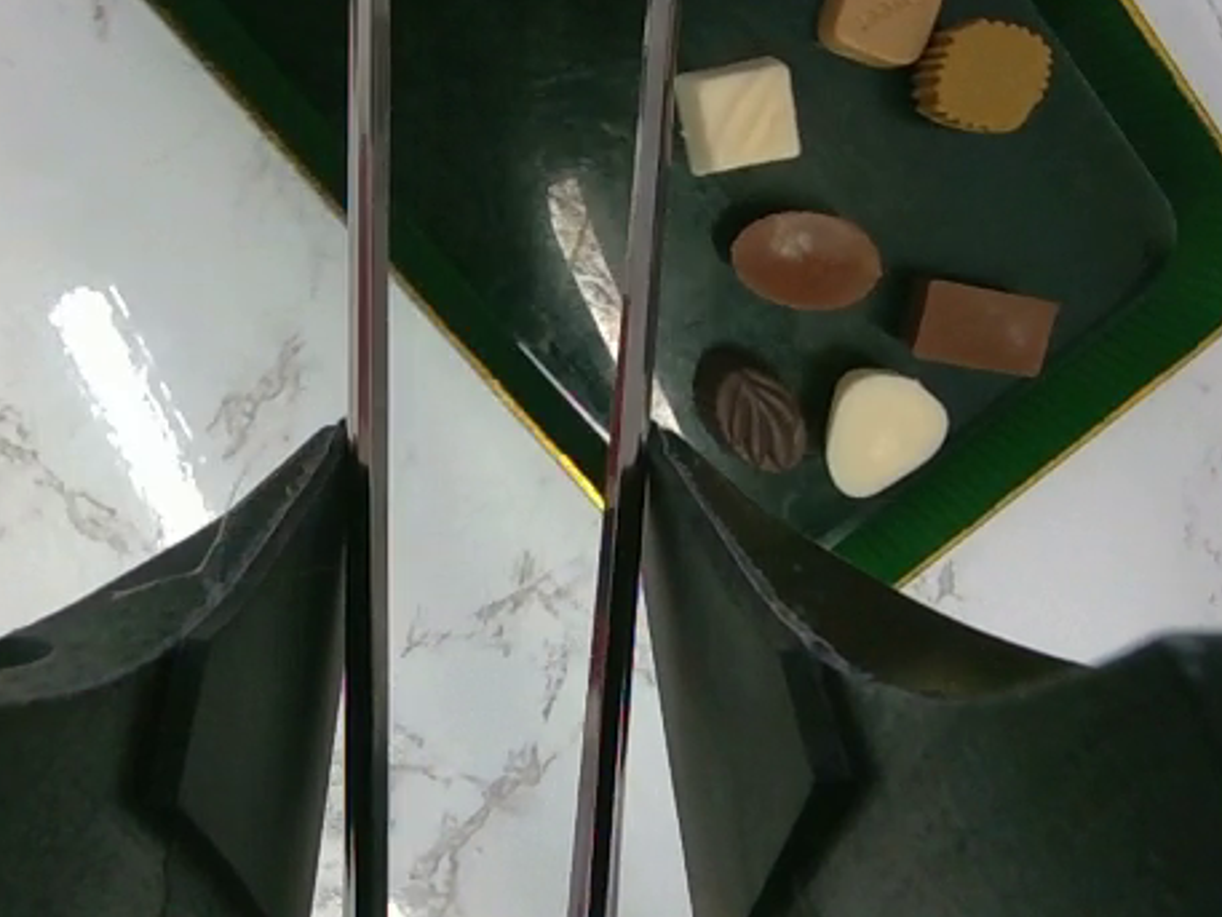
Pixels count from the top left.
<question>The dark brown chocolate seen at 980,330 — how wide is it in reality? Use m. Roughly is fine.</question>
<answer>around 0.02 m</answer>
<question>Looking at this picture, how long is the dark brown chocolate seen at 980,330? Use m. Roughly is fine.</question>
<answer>around 0.04 m</answer>
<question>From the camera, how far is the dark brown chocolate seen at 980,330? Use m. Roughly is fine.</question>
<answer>around 0.27 m</answer>
